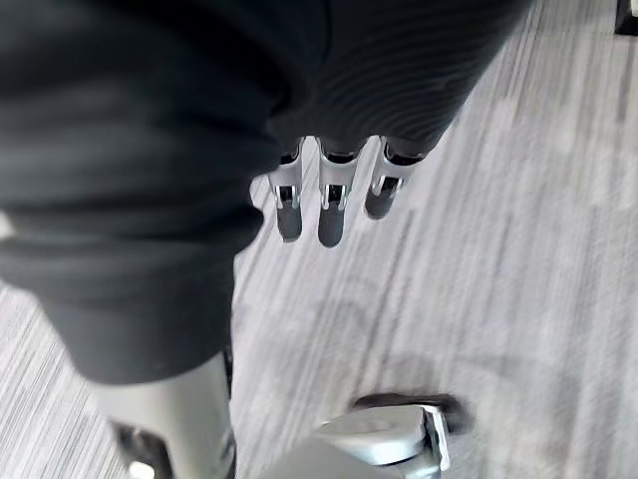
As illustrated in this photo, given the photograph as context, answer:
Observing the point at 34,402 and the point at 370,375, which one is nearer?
the point at 370,375

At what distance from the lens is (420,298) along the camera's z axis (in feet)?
1.639

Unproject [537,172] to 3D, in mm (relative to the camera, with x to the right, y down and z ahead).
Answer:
(385, -133, 501)

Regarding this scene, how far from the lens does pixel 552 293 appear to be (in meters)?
0.452

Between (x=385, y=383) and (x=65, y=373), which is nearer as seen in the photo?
(x=385, y=383)

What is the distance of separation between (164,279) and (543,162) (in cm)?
63.9

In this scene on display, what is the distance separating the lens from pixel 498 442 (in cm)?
42.3

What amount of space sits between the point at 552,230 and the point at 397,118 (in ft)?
1.812

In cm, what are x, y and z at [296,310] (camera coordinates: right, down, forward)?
(-2.5, 11.0, 54.8)

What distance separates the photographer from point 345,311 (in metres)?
0.524

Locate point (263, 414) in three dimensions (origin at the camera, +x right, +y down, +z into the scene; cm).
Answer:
(-8.0, 28.2, 51.4)

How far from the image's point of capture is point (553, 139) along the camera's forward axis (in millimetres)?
507

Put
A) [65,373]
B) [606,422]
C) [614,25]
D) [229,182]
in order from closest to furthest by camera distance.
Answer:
[229,182], [606,422], [614,25], [65,373]

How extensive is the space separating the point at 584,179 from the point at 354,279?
1.341ft

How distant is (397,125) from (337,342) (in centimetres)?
48.5

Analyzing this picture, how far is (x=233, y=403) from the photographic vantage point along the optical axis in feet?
1.751

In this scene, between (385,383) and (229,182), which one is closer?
(229,182)

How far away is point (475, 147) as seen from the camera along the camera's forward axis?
541 mm

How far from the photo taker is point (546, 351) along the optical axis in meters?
0.436

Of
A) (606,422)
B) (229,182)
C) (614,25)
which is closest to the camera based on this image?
(229,182)

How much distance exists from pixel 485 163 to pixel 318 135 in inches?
22.46

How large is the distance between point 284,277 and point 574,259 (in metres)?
0.473

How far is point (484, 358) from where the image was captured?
1.490 ft
